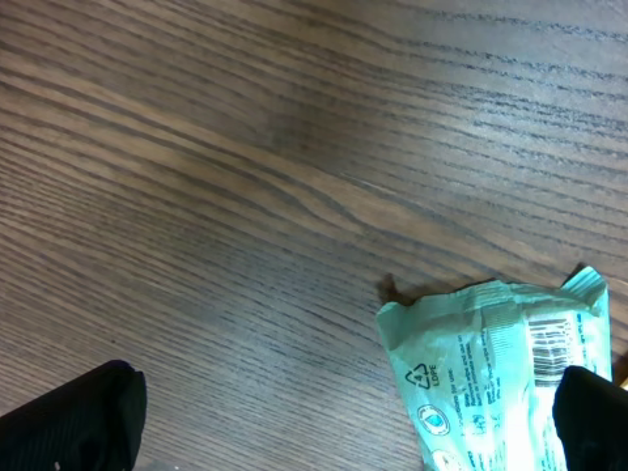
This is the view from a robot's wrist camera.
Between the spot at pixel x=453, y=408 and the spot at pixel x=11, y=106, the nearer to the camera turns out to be the spot at pixel x=453, y=408.
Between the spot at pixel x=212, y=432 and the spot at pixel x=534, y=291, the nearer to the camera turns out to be the spot at pixel x=534, y=291.
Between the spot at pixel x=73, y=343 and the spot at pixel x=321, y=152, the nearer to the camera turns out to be the spot at pixel x=321, y=152.
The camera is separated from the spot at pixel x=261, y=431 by 198 mm.
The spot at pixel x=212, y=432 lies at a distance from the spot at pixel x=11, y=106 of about 163 mm.
